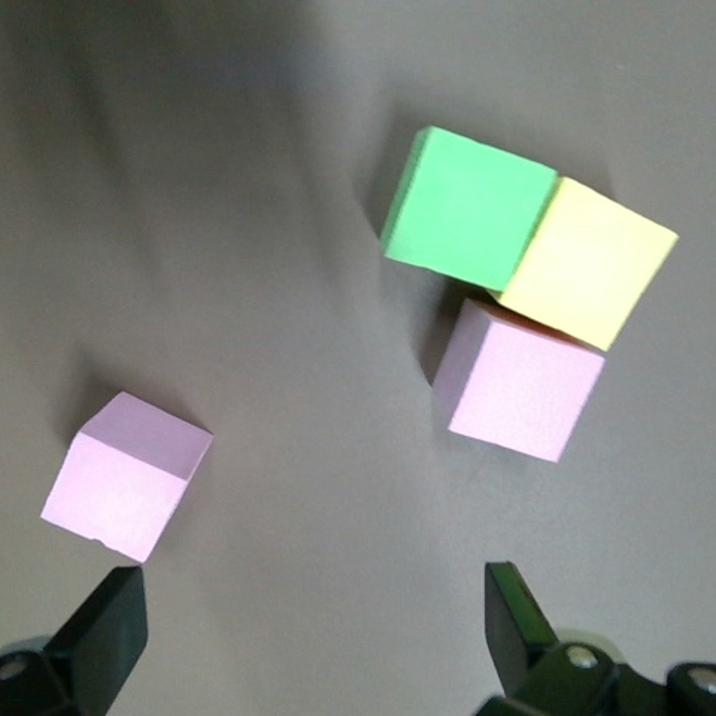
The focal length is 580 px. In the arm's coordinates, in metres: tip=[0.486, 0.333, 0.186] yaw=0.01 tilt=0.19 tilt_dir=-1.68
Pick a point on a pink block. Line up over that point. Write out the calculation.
Pink block: pixel (133, 458)
Where the gripper would land: (339, 367)
Error right in the picture ≈ -0.105 m
Error up in the picture ≈ -0.032 m
Picture right, in the arm's axes = (cos(yaw), sin(yaw)) = (cos(0.01), sin(0.01)) = (1.000, 0.010)
Picture up, in the arm's axes = (-sin(yaw), cos(yaw)) = (-0.010, 1.000)
Move = error right * picture right + error up * picture up = -0.105 * (1.000, 0.010) + (-0.032) * (-0.010, 1.000) = (-0.105, -0.033) m
Goal = tip + move = (0.486, 0.333) + (-0.105, -0.033) = (0.381, 0.300) m
Distance to move = sqrt((-0.105)^2 + (-0.033)^2) = 0.110 m
Lined up before moving (within 0.02 m)? 0.110 >= 0.02, so no
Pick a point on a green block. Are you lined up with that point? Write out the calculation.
Green block: pixel (472, 200)
Where the gripper would land: (339, 367)
Error right in the picture ≈ 0.064 m
Error up in the picture ≈ 0.096 m
Picture right, in the arm's axes = (cos(yaw), sin(yaw)) = (cos(0.01), sin(0.01)) = (1.000, 0.010)
Picture up, in the arm's axes = (-sin(yaw), cos(yaw)) = (-0.010, 1.000)
Move = error right * picture right + error up * picture up = 0.064 * (1.000, 0.010) + 0.096 * (-0.010, 1.000) = (0.063, 0.097) m
Goal = tip + move = (0.486, 0.333) + (0.063, 0.097) = (0.549, 0.430) m
Distance to move = sqrt(0.063^2 + 0.097^2) = 0.116 m
Lined up (within 0.02 m)? 0.116 >= 0.02, so no
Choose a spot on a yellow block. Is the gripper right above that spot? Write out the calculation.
Yellow block: pixel (594, 254)
Where the gripper would land: (339, 367)
Error right in the picture ≈ 0.122 m
Error up in the picture ≈ 0.073 m
Picture right, in the arm's axes = (cos(yaw), sin(yaw)) = (cos(0.01), sin(0.01)) = (1.000, 0.010)
Picture up, in the arm's axes = (-sin(yaw), cos(yaw)) = (-0.010, 1.000)
Move = error right * picture right + error up * picture up = 0.122 * (1.000, 0.010) + 0.073 * (-0.010, 1.000) = (0.121, 0.074) m
Goal = tip + move = (0.486, 0.333) + (0.121, 0.074) = (0.607, 0.407) m
Distance to move = sqrt(0.121^2 + 0.074^2) = 0.142 m
Lined up (within 0.02 m)? 0.142 >= 0.02, so no
